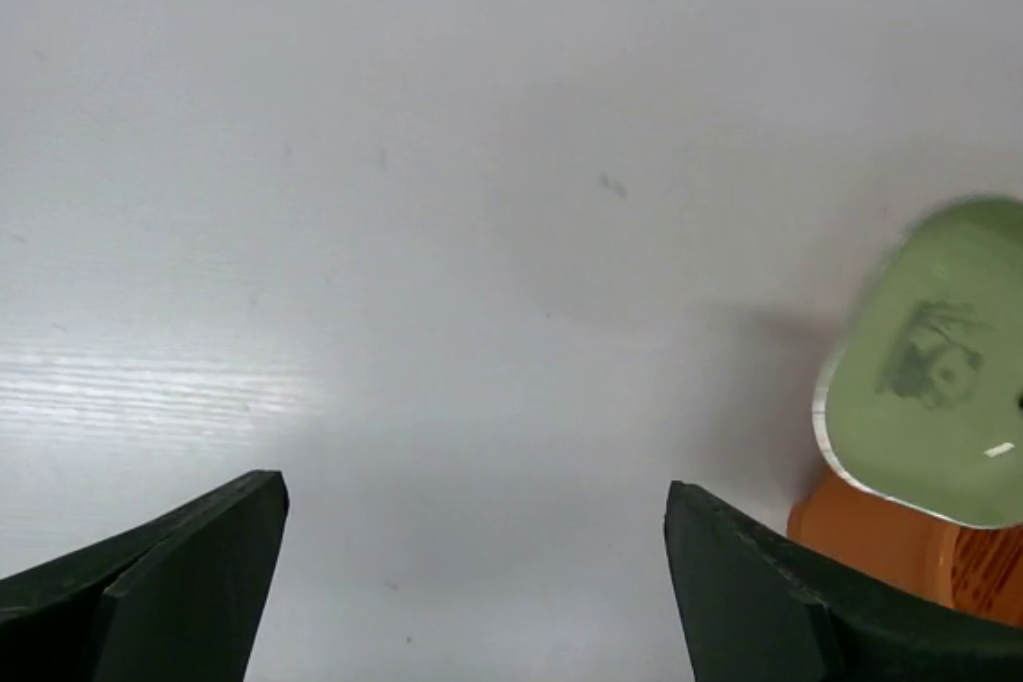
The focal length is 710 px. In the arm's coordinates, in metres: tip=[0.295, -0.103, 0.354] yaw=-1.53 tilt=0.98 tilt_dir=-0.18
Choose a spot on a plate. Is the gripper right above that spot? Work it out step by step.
Plate: pixel (960, 362)
Spot straight below the gripper: (338, 467)
Gap right in the image ≈ 0.275 m
Gap up in the image ≈ 0.053 m
Image right, in the arm's axes = (cos(yaw), sin(yaw)) = (cos(-1.53), sin(-1.53)) = (0.041, -0.999)
Image up, in the arm's axes = (-sin(yaw), cos(yaw)) = (0.999, 0.041)
Move = gap right × image right + gap up × image up = 0.275 × (0.041, -0.999) + 0.053 × (0.999, 0.041) = (0.064, -0.273) m
New position = tip + move = (0.295, -0.103) + (0.064, -0.273) = (0.359, -0.376) m
Distance to move = √(0.064² + (-0.273)²) = 0.280 m
Lined up (within 0.02 m)? 0.280 ≥ 0.02, so no
